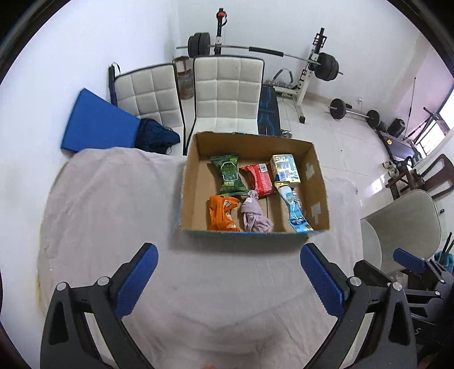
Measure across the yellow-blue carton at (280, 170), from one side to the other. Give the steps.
Physical size ≈ 7.1 cm
Opposite edges: (272, 173), (296, 166)
Apparent size = √((296 − 272)² + (173 − 166)²) = 25 px
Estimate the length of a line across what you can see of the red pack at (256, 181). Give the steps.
Physical size ≈ 9.7 cm
Opposite edges: (251, 164), (262, 197)
Apparent size = √((262 − 251)² + (197 − 164)²) = 35 px
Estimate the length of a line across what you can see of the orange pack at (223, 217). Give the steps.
Physical size ≈ 8.6 cm
Opposite edges: (223, 195), (224, 231)
Apparent size = √((224 − 223)² + (231 − 195)²) = 36 px
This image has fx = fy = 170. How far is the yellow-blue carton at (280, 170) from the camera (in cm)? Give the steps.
Distance from the camera = focal length × physical size / apparent size = 170 × 7.1 / 25 = 48.3 cm
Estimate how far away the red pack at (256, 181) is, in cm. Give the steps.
Distance from the camera = focal length × physical size / apparent size = 170 × 9.7 / 35 = 47.1 cm
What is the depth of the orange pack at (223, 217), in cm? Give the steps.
Distance from the camera = focal length × physical size / apparent size = 170 × 8.6 / 36 = 40.6 cm
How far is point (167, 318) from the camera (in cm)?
32.4
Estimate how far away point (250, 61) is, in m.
0.733
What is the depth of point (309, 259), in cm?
9.5
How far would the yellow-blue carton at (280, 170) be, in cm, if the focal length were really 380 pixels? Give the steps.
Distance from the camera = focal length × physical size / apparent size = 380 × 7.1 / 25 = 107.9 cm
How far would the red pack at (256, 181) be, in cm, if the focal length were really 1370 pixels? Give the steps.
Distance from the camera = focal length × physical size / apparent size = 1370 × 9.7 / 35 = 379.7 cm
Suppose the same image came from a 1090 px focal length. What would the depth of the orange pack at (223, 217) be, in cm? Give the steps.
Distance from the camera = focal length × physical size / apparent size = 1090 × 8.6 / 36 = 260.4 cm
